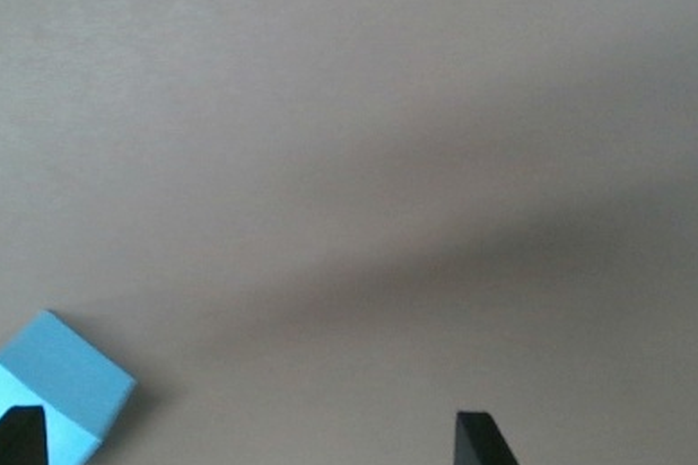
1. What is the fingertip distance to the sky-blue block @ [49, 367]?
approximately 8 in
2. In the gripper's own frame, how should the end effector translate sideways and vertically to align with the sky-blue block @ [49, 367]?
4 in to the left, 2 in down
